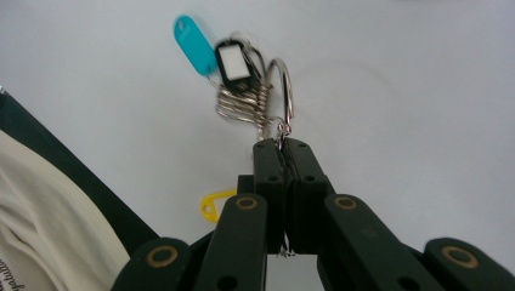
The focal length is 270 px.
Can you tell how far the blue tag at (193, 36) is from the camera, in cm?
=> 19.1cm.
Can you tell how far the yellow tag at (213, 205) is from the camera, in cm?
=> 20.4cm.
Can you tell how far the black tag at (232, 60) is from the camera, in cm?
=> 17.8cm.
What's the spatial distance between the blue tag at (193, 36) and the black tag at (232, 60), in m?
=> 0.038m.
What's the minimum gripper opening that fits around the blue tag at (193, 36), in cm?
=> 2.0cm.
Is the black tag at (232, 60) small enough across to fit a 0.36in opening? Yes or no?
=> No.
